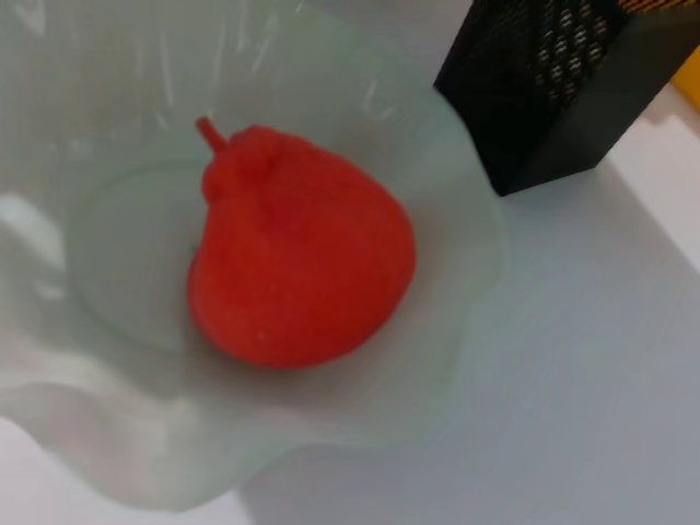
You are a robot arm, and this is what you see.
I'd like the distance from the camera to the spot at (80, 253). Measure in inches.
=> 9.9 inches
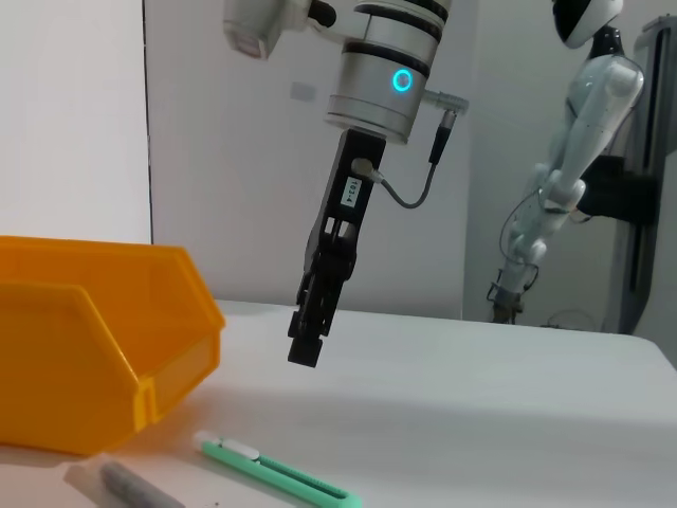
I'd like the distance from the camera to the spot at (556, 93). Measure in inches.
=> 84.8 inches
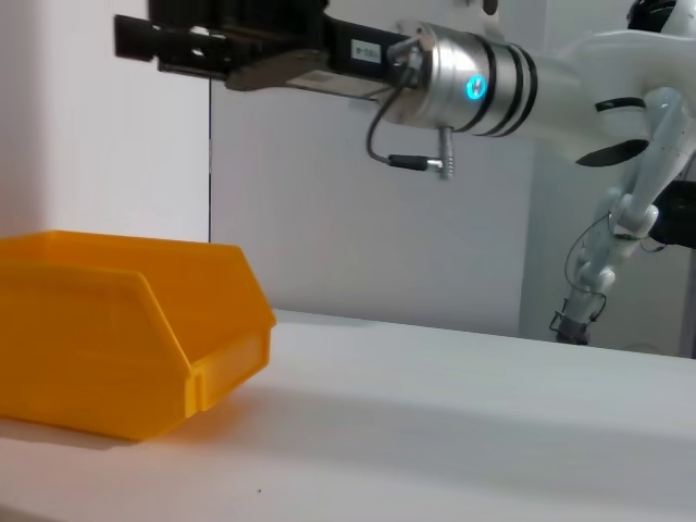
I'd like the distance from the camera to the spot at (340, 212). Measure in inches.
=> 32.4 inches
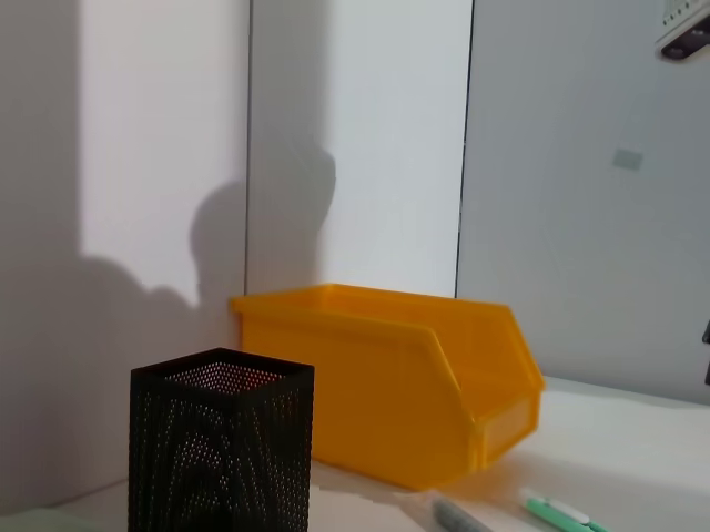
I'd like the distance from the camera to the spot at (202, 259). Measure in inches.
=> 20.3 inches
